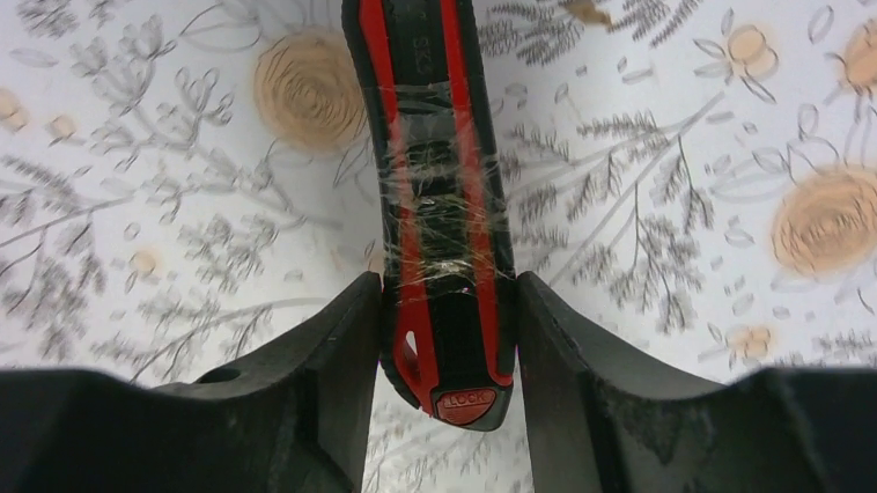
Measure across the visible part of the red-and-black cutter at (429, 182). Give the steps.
Actual span ≈ 3.1 cm
Opposite edges: (382, 188), (499, 175)
Span in the image = sqrt((499 - 382)^2 + (188 - 175)^2) = 118 px
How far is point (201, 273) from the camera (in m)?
0.190
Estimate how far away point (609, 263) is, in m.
0.182
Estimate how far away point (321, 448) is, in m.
0.078
